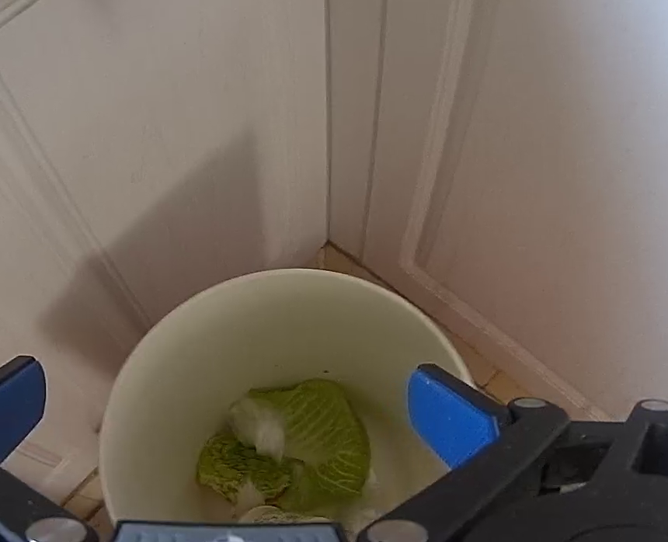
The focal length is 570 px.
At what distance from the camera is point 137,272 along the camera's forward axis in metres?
0.477

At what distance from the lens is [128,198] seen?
409 millimetres

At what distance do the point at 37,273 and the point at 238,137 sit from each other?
21.0cm

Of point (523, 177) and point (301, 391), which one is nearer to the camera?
point (523, 177)

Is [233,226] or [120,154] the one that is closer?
[120,154]

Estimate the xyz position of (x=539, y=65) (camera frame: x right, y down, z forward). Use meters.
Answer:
(0.154, -0.144, 0.384)

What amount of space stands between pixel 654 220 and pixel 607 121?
9.2cm

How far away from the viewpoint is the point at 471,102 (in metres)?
0.463

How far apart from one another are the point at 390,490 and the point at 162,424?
0.228 metres

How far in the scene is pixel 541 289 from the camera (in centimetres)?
58.0

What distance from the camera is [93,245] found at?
40.7 centimetres

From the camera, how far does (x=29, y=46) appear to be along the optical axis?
0.258 meters

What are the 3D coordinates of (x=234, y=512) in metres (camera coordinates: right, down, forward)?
(-0.093, 0.245, 0.546)

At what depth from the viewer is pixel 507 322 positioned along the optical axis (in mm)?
674

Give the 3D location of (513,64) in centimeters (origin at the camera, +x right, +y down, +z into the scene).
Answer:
(13.9, -15.0, 40.1)

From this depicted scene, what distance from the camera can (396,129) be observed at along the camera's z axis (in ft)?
1.829

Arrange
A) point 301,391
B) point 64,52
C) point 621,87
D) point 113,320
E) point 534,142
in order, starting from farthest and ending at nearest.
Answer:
1. point 301,391
2. point 113,320
3. point 534,142
4. point 621,87
5. point 64,52

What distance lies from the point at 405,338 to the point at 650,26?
0.876 ft

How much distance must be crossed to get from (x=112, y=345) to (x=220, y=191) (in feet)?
0.583

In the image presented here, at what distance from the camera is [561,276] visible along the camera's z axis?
539mm

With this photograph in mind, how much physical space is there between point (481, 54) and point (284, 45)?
166mm

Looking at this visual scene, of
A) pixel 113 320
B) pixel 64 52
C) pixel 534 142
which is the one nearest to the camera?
pixel 64 52

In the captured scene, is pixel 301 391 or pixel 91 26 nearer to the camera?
pixel 91 26
